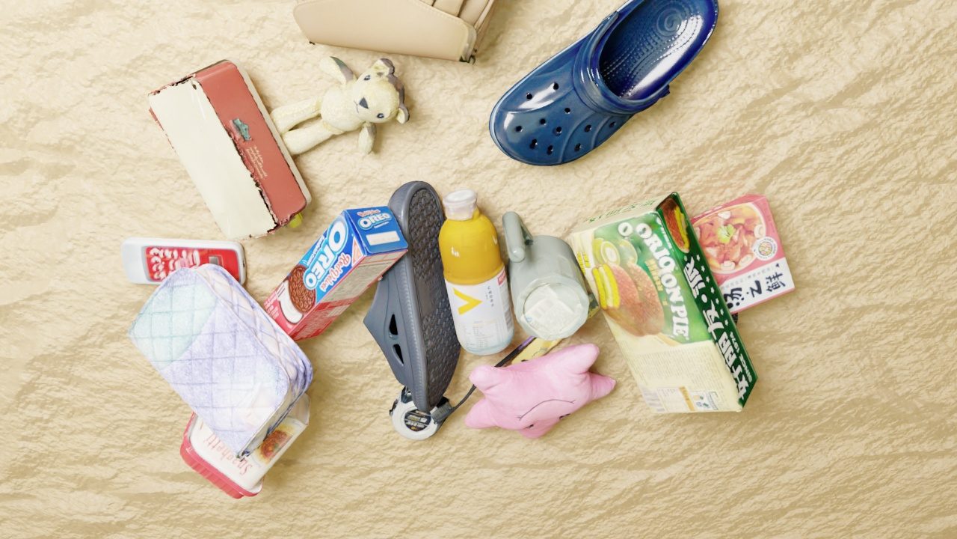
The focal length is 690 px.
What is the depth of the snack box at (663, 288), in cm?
74.8
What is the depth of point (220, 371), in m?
0.713
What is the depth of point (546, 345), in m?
0.830
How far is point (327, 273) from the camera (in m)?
0.701
